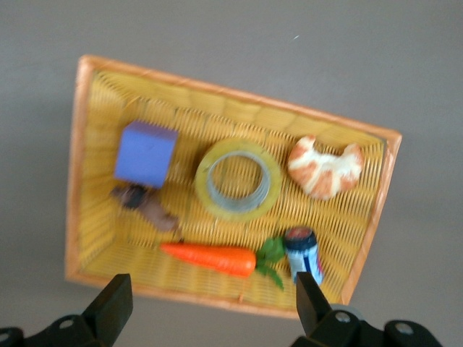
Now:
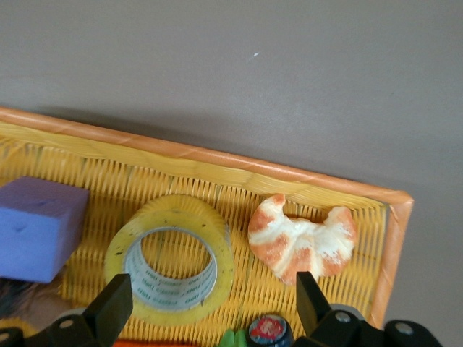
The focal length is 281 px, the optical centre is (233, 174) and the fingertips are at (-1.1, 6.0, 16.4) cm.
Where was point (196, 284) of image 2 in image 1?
[251, 198]
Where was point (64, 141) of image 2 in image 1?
[172, 93]
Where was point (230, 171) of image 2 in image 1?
[281, 115]
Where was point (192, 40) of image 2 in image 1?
[252, 26]
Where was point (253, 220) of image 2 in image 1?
[293, 152]
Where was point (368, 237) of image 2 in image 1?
[371, 165]
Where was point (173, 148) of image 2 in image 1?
[250, 96]
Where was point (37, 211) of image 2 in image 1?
[160, 137]
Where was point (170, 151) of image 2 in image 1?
[248, 98]
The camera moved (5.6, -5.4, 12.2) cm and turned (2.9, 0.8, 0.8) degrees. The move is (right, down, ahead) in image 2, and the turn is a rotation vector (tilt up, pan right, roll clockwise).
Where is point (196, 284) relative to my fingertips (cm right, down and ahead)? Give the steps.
Same point in image 1: (251, 198)
Lens distortion: small
Without the rotation = (251, 198) rotated by (-2.9, -0.8, -0.8) degrees = (248, 212)
Shift in y = 212 − 284 = -72 px
Pixels from centre = 212 − 174 = 38 px
Depth = (focal length × move down − pixels from centre × move ahead) ÷ shift = (281 × (-5.4) − 38 × 12.2) ÷ (-72) = (-1517.4 − 463.6) ÷ (-72) = -1981 ÷ (-72) = 27.5 cm
Right of the camera = (x − centre x) × depth ÷ focal length = (196 − 233) × 27.5 ÷ 281 = -3.6 cm
Down from the camera = (y − centre y) × depth ÷ focal length = (284 − 174) × 27.5 ÷ 281 = 10.8 cm
From the fingertips = (right, down, depth) − fingertips = (-3.6, 10.8, 27.5) − (-1.1, 6.0, 16.4) = (-2.5, 4.8, 11.1) cm
If I closed now, would that point be between the fingertips? no
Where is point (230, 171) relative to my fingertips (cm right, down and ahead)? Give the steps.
Same point in image 1: (281, 115)
Lens distortion: small
Without the rotation = (281, 115) rotated by (-2.9, -0.8, -0.8) degrees = (276, 129)
Shift in x = 276 − 230 = 46 px
Pixels from centre = 276 − 233 = 43 px
Depth = (focal length × move right − pixels from centre × move ahead) ÷ shift = (281 × 5.6 − 43 × 12.2) ÷ 46 = (1573.6 − 524.6) ÷ 46 = 1049 ÷ 46 = 22.8 cm
Right of the camera = (x − centre x) × depth ÷ focal length = (230 − 233) × 22.8 ÷ 281 = -0.2 cm
Down from the camera = (y − centre y) × depth ÷ focal length = (171 − 174) × 22.8 ÷ 281 = -0.2 cm
From the fingertips = (right, down, depth) − fingertips = (-0.2, -0.2, 22.8) − (-1.1, 6.0, 16.4) = (0.9, -6.2, 6.4) cm
If I closed now, would that point be between the fingertips? no
